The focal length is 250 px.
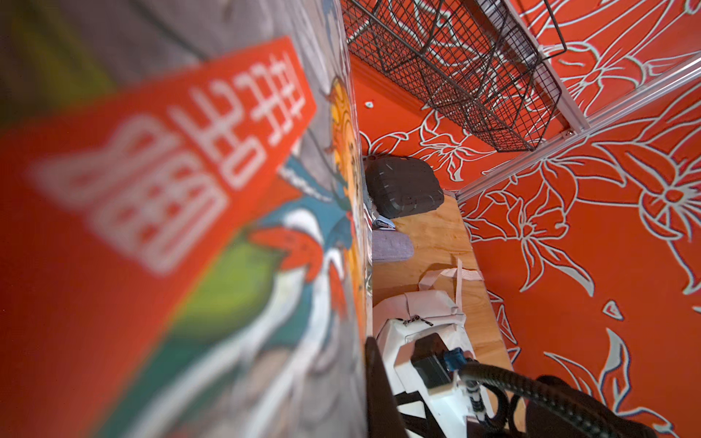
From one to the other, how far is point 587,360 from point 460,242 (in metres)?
0.408

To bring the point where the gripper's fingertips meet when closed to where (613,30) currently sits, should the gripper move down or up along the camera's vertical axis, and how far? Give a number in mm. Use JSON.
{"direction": "up", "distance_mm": 367}

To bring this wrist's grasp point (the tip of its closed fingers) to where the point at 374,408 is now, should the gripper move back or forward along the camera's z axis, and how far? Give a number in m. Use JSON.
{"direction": "back", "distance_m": 0.032}

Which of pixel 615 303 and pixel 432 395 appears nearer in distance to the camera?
pixel 432 395

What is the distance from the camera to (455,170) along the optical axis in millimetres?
826

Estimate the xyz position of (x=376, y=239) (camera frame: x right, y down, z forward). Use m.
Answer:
(0.044, 0.057, 0.522)

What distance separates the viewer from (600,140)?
678 mm

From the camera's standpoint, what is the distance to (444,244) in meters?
0.737

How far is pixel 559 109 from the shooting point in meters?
0.598

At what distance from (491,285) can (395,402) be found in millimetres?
928

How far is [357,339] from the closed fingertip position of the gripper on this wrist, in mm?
22

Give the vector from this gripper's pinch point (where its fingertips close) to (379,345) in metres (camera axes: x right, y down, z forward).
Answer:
(0.042, 0.169, 0.333)

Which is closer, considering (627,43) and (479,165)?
(627,43)

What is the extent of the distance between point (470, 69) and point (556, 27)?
137 millimetres

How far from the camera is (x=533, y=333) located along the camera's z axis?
0.737 metres

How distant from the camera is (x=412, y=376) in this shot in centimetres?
21.7

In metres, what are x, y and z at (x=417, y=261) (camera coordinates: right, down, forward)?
(0.156, 0.123, 0.631)

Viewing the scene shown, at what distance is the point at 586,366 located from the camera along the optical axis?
63.7 centimetres

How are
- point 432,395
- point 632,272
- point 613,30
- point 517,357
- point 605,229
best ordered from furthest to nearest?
point 517,357 > point 605,229 > point 632,272 > point 613,30 > point 432,395

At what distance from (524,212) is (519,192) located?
0.217ft

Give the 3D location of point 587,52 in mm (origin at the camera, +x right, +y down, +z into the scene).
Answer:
(468, -300, 496)

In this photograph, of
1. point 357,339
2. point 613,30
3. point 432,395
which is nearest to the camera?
point 357,339

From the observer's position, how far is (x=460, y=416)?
0.216 meters

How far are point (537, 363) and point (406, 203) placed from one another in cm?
61.3

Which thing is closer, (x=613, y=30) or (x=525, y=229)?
(x=613, y=30)

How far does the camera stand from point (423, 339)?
23.9 centimetres

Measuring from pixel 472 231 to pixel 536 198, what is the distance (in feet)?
0.747
